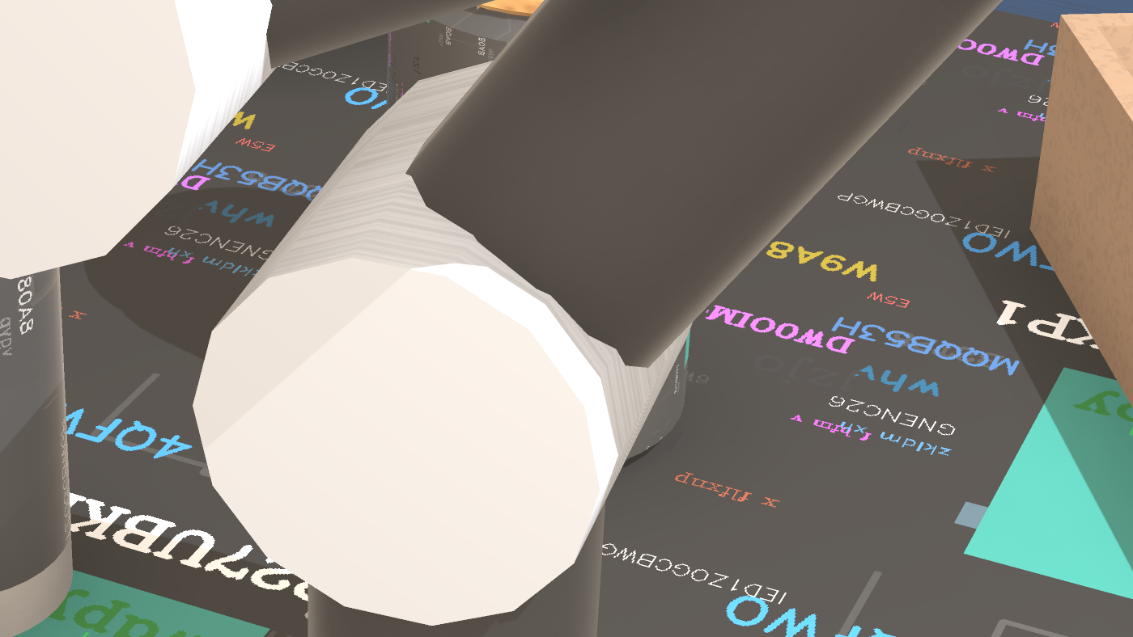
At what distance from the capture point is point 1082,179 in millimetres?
910

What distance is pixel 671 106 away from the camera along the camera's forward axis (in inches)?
20.75

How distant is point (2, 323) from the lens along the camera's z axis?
28.02 inches

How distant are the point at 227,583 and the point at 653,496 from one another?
0.395 feet

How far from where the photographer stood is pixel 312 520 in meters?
0.577

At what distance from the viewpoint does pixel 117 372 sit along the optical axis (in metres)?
0.865

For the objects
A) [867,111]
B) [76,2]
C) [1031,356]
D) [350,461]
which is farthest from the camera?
[1031,356]

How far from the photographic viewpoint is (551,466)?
0.556 metres

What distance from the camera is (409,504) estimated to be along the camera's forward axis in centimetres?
56.9

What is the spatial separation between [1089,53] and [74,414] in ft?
1.037

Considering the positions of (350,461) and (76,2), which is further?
(350,461)

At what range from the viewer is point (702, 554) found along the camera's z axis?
801 mm

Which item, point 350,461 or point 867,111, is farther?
point 350,461

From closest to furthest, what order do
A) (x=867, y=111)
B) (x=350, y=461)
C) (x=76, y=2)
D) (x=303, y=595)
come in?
(x=76, y=2)
(x=867, y=111)
(x=350, y=461)
(x=303, y=595)

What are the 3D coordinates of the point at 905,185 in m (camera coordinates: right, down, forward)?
(0.110, -0.043, 0.984)

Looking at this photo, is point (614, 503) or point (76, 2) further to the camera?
point (614, 503)

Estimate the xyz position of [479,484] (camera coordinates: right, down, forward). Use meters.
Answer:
(-0.016, 0.031, 0.562)

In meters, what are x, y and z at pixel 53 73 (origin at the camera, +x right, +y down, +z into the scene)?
(-0.076, -0.036, 0.450)

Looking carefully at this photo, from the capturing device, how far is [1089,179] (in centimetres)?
90.3

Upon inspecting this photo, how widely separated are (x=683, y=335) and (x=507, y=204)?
0.082 m

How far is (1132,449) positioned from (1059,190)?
0.357ft

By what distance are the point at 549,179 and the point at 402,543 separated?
0.080 metres
